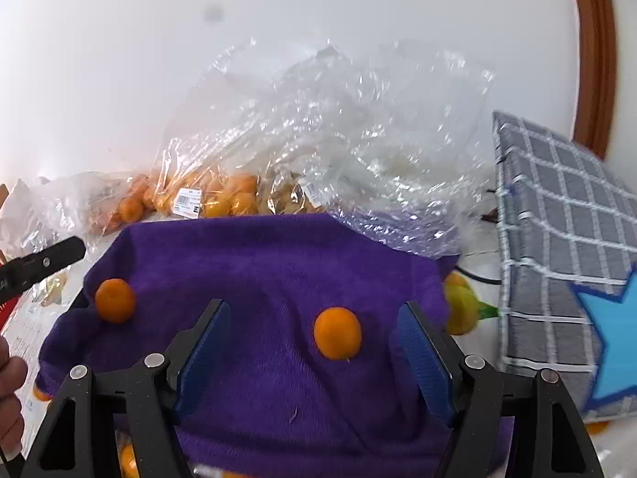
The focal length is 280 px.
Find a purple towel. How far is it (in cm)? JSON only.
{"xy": [281, 411], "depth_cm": 15.2}
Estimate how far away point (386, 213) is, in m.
0.237
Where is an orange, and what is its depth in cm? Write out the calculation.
Pixel: (336, 331)
Edge pixels: (313, 333), (361, 333)
Apparent size = 361 - 313 = 48 px
Real size ~ 3.0 cm
Distance = focal length * real size / apparent size = 280 * 3.0 / 48 = 17.5 cm
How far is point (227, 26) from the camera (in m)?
0.305
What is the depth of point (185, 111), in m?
0.333
